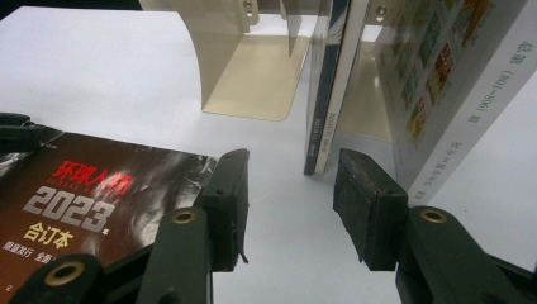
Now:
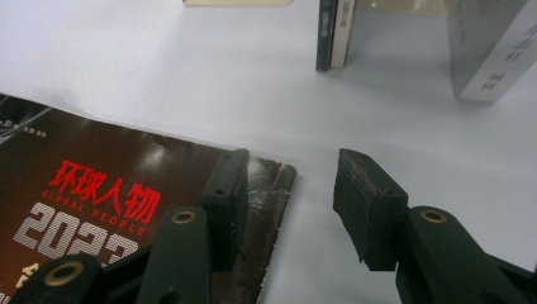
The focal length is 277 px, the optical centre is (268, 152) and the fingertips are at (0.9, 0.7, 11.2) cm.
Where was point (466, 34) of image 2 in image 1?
[403, 160]
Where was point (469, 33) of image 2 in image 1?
[404, 159]
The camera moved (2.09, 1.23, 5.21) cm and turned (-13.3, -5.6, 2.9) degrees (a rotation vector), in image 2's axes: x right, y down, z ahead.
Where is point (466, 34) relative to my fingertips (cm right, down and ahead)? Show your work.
In image 1: (403, 160)
Lens distortion: small
Corrected for the turn = (403, 160) rotated by (13.3, 5.6, -2.9) degrees = (441, 85)
Parallax in y = 85 - 34 = 51 px
Pixels from centre = 85 - 152 = -67 px
Depth = (focal length * move down - pixels from centre * move ahead) / parallax = (277 * 1.23 - (-67) * 5.21) / 51 = (340.71 - (-349.07)) / 51 = 689.78 / 51 = 13.5 cm
Right of the camera: about 9.8 cm
Down from the camera: about -5.8 cm
From the fingertips = (right, down, depth) - fingertips = (9.8, -5.8, 13.5) - (0.9, 0.7, 11.2) = (8.9, -6.5, 2.3) cm
Is that point where the fingertips would close? no
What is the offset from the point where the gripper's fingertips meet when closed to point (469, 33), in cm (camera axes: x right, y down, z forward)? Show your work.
In image 1: (404, 159)
Lens distortion: small
Corrected for the turn = (404, 159) rotated by (13.3, 5.6, -2.9) degrees = (442, 84)
Parallax in y = 84 - 33 = 51 px
Pixels from centre = 84 - 152 = -68 px
Depth = (focal length * move down - pixels from centre * move ahead) / parallax = (277 * 1.23 - (-68) * 5.21) / 51 = (340.71 - (-354.28)) / 51 = 694.99 / 51 = 13.6 cm
Right of the camera = (x - centre x) * depth / focal length = (469 - 268) * 13.6 / 277 = 9.9 cm
Down from the camera = (y - centre y) * depth / focal length = (33 - 152) * 13.6 / 277 = -5.8 cm
From the fingertips = (right, down, depth) - fingertips = (9.9, -5.8, 13.6) - (0.9, 0.7, 11.2) = (9.0, -6.5, 2.4) cm
Is that point where the fingertips would close? no
